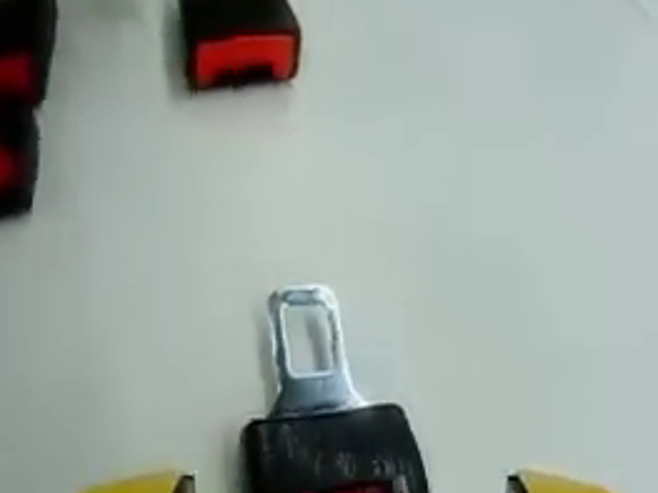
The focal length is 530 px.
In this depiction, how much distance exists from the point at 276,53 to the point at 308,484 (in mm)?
173

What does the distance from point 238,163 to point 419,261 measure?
8.2 cm

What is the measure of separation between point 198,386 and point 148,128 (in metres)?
0.115

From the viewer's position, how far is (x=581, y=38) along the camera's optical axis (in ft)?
1.113

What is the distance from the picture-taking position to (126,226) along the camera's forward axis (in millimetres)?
188

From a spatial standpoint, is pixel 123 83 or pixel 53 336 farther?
pixel 123 83

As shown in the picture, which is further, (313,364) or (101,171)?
(101,171)

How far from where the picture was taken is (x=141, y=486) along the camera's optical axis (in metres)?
0.094

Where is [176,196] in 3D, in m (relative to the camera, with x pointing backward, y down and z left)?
(-0.200, -0.020, 0.059)

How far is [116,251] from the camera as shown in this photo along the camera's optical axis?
0.182 meters

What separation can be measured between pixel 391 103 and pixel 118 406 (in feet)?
0.599

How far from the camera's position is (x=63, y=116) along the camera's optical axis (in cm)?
21.1

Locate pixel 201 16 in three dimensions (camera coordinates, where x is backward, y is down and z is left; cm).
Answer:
(-21.3, -10.1, 5.6)

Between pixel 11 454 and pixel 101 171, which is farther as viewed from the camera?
pixel 101 171

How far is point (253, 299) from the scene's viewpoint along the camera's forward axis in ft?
0.600

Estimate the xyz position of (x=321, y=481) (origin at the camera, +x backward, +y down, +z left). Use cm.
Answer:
(-13.0, 6.1, 0.2)

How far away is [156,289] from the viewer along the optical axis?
0.178 metres

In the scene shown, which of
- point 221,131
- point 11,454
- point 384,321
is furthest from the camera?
point 221,131

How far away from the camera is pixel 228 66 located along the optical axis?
0.712 ft

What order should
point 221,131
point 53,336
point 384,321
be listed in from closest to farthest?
point 53,336 < point 384,321 < point 221,131

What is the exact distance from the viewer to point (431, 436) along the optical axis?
0.548ft

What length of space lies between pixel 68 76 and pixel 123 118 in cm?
4.5

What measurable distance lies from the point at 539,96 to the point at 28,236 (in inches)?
10.66
